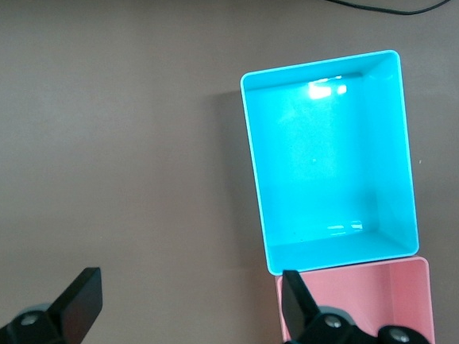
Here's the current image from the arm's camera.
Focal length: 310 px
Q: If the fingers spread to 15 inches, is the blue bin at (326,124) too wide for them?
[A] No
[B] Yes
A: A
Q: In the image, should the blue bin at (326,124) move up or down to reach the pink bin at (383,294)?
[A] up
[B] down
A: B
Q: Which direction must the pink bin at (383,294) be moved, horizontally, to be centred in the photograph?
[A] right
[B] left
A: B
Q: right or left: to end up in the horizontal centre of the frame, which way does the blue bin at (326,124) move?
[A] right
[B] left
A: B
